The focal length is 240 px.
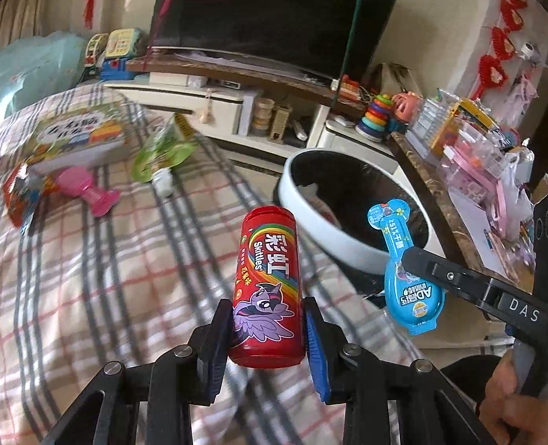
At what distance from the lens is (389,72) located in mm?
1071

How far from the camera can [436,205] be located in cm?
51.5

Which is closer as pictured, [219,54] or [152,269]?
[152,269]

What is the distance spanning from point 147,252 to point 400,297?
189 millimetres

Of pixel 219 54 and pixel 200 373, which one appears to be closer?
pixel 200 373

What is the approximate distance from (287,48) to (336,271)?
1.236 meters

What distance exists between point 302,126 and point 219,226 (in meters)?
1.254

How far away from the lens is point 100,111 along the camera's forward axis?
11.86 inches

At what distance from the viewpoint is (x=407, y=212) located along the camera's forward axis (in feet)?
0.575

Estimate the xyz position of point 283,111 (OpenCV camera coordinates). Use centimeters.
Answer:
(4.7, -55.2, 112.4)

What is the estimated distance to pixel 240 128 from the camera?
116.0 centimetres

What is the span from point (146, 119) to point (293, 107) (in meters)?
1.074

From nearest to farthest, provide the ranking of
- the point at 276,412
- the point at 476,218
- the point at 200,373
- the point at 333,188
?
the point at 200,373 → the point at 276,412 → the point at 333,188 → the point at 476,218

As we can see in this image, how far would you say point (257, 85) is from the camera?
1.010 m

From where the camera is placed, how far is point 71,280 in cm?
14.0

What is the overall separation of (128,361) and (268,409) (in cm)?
9.6

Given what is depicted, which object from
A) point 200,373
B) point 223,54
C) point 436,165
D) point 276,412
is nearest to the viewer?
point 200,373

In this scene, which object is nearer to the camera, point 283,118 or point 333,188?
point 333,188

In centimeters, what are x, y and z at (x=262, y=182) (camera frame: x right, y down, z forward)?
(-5.3, -18.6, 113.1)

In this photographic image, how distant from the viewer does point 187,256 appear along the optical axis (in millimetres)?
189

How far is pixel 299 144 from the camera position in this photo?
4.072 ft

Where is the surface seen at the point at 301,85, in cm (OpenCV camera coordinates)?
(13.1, -64.6, 101.9)
